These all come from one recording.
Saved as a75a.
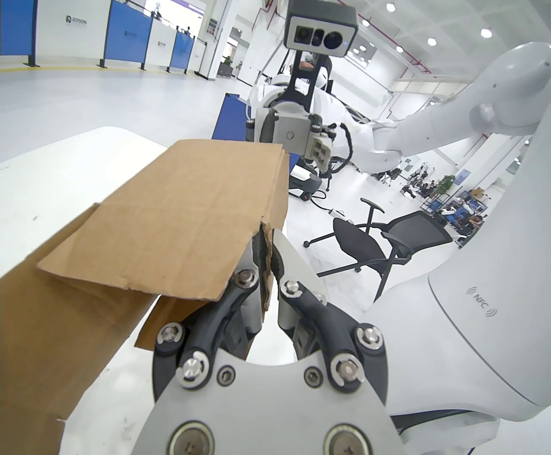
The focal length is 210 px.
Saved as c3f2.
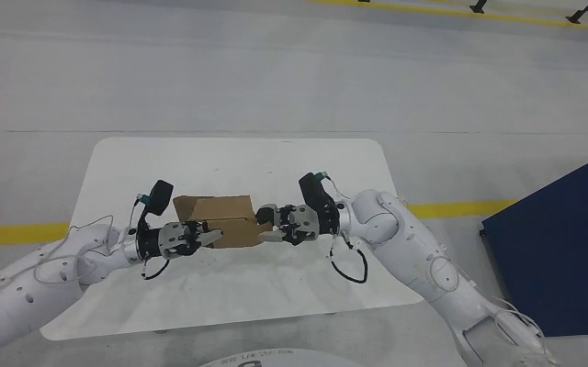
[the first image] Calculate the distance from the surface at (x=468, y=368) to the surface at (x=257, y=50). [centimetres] 777.4 centimeters
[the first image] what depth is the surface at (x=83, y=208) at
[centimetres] Around 34.5 centimeters.
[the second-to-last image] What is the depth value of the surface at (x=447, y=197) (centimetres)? Somewhere near 521.0 centimeters.
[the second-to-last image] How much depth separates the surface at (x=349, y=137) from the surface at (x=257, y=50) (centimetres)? My estimate is 540.3 centimeters.
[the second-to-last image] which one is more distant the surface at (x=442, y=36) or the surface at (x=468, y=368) The surface at (x=442, y=36) is more distant.
